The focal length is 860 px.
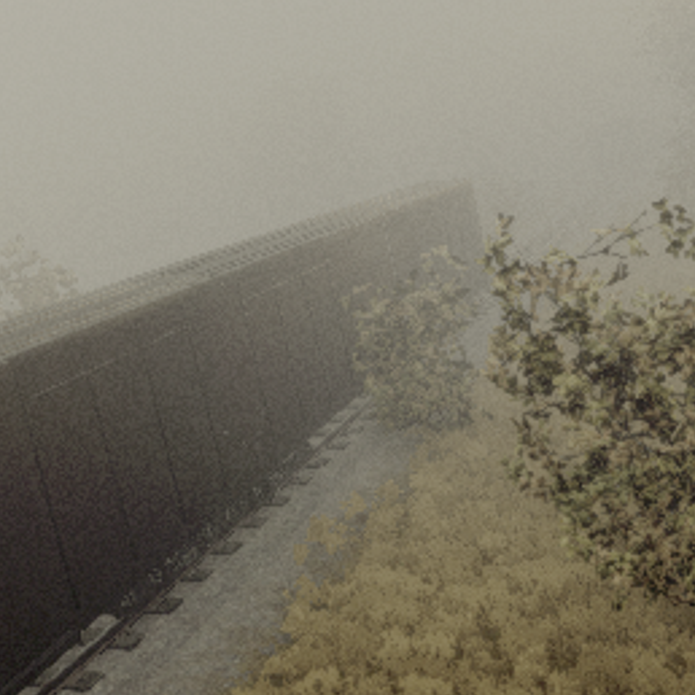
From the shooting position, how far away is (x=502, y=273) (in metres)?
10.3

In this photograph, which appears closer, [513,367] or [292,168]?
[513,367]

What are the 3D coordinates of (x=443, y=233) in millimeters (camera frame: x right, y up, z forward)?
(2663, 3522, 27215)

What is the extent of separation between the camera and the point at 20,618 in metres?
9.87

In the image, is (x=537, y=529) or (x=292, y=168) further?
(x=292, y=168)

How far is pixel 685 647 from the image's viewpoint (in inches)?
462

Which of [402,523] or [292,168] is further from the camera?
[292,168]

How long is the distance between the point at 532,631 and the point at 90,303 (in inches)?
302

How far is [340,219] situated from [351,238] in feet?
4.59

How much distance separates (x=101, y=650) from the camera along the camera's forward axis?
41.0ft

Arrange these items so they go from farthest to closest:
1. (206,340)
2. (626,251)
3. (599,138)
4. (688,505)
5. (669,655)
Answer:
(599,138)
(626,251)
(206,340)
(669,655)
(688,505)

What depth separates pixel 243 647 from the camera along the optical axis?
41.6ft

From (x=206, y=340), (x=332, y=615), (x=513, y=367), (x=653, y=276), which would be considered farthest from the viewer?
(x=653, y=276)

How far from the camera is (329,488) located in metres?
18.0

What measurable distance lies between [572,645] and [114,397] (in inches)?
269

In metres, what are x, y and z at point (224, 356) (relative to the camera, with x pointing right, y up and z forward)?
(-2.19, -0.16, 14.81)

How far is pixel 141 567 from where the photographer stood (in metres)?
12.1

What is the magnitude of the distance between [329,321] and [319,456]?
314 cm

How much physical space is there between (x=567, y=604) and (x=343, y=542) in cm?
398

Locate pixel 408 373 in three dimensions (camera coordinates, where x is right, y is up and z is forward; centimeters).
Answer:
(110, -51, 1885)

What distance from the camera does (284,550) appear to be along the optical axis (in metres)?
15.5
